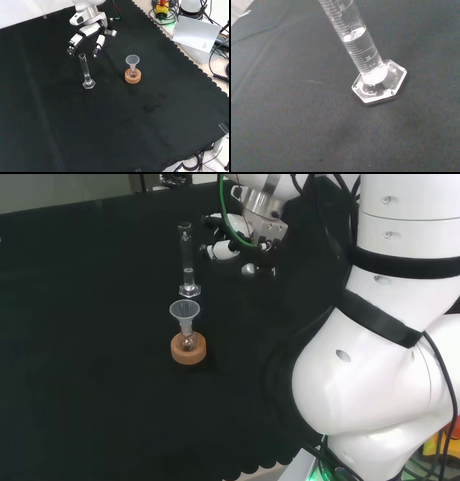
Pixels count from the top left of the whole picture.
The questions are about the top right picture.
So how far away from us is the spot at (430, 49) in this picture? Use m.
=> 0.263
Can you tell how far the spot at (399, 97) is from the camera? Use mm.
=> 236
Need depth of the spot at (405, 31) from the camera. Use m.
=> 0.307
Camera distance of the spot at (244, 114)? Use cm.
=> 34.5
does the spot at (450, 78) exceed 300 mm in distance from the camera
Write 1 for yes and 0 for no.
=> 0
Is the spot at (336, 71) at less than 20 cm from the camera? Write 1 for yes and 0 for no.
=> 0
